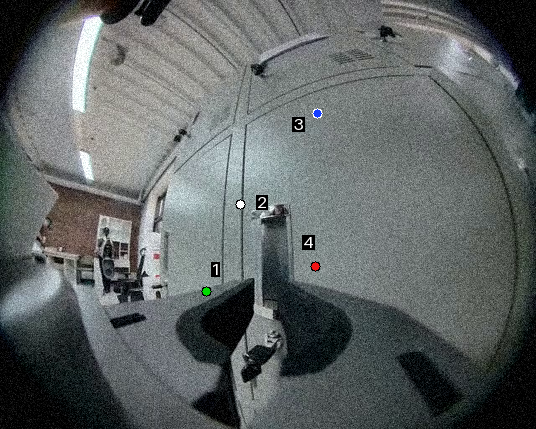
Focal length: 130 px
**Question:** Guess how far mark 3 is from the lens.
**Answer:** Around 112 millimeters.

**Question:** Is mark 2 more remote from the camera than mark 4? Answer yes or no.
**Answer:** Yes.

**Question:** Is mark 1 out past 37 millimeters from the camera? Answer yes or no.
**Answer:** Yes.

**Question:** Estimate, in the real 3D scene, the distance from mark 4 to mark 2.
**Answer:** Around 101 millimeters.

